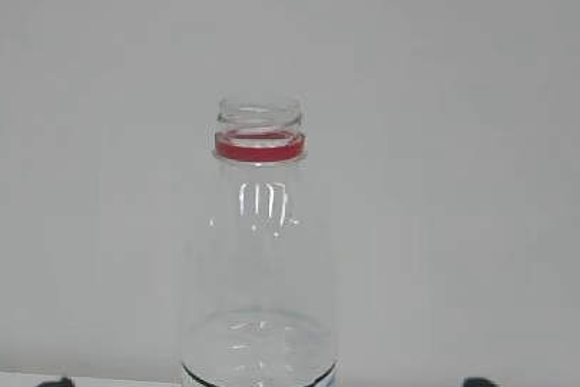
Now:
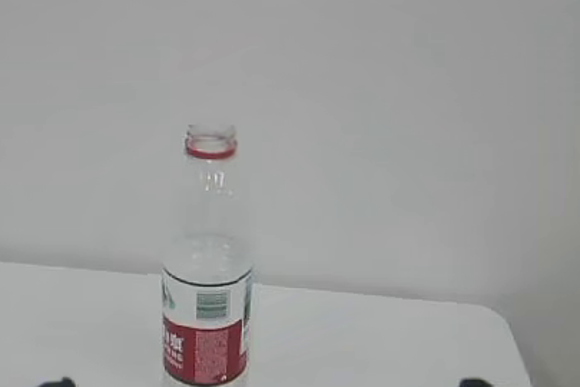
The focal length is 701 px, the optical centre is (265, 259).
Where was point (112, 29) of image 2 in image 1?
[115, 43]
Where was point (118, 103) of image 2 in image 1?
[125, 149]
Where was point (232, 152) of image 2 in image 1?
[298, 149]
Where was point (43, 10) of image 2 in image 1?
[21, 23]
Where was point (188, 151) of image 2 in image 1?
[221, 149]
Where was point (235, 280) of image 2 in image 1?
[309, 384]
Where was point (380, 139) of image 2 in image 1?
[497, 179]
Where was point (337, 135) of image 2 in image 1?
[433, 176]
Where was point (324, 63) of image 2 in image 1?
[413, 72]
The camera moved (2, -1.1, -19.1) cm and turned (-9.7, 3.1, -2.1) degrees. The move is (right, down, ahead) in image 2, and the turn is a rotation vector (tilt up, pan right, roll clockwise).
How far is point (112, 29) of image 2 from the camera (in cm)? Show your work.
Match in image 1: (115, 43)
Lens distortion: small
Without the rotation = (115, 43) rotated by (9.7, -3.1, 2.1) degrees = (73, -106)
Shift in y = -106 - 29 = -135 px
Pixels from centre = -106 - 259 = -365 px
Depth = (focal length * move down - pixels from centre * move ahead) / shift = (701 * (-1.1) - (-365) * (-19.1)) / (-135) = (-771.1 - 6971.5) / (-135) = -7742.6 / (-135) = 57.4 cm
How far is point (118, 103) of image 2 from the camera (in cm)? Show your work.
Match in image 1: (125, 149)
Lens distortion: small
Without the rotation = (125, 149) rotated by (9.7, -3.1, 2.1) degrees = (85, 14)
Shift in y = 14 - 103 = -89 px
Pixels from centre = 14 - 259 = -245 px
Depth = (focal length * move down - pixels from centre * move ahead) / shift = (701 * (-1.1) - (-245) * (-19.1)) / (-89) = (-771.1 - 4679.5) / (-89) = -5450.6 / (-89) = 61.2 cm
